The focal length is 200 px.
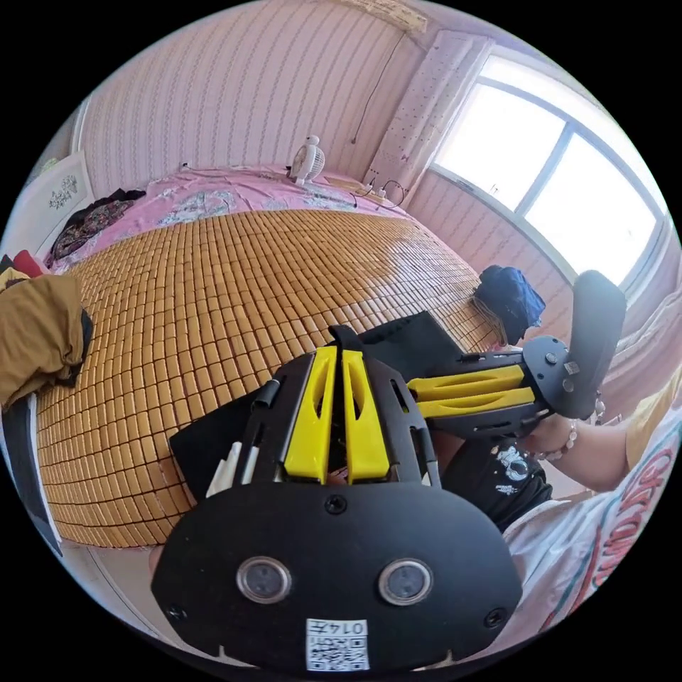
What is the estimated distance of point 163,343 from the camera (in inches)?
10.36

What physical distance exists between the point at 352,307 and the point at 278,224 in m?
0.415

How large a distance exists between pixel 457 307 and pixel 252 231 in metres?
0.697

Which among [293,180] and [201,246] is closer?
[201,246]

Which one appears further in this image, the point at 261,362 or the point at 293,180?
the point at 293,180

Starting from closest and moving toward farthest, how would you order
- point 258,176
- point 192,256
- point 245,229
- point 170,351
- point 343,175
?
point 170,351 → point 192,256 → point 245,229 → point 258,176 → point 343,175

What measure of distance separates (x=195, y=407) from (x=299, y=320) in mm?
238

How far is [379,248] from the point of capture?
2.168 ft

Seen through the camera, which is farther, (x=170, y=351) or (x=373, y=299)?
(x=373, y=299)

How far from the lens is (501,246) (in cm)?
106.1

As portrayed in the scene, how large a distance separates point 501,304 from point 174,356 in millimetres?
891

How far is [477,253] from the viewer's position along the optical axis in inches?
47.99

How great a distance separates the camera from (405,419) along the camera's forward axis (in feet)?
0.249

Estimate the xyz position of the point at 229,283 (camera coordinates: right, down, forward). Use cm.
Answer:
(-24.6, -13.9, 38.2)

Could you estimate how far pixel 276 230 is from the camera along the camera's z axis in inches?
21.45

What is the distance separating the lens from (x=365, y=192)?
1042 millimetres

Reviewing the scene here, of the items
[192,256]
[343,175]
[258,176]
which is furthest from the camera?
[343,175]

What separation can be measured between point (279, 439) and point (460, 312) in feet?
2.250

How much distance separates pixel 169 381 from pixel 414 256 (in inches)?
33.38

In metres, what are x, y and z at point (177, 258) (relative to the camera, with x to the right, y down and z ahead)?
(-0.417, -0.225, 0.373)

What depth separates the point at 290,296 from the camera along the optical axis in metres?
0.411

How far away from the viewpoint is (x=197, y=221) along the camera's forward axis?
0.485 meters

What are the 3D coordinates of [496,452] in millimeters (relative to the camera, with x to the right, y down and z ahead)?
(266, 180, 258)
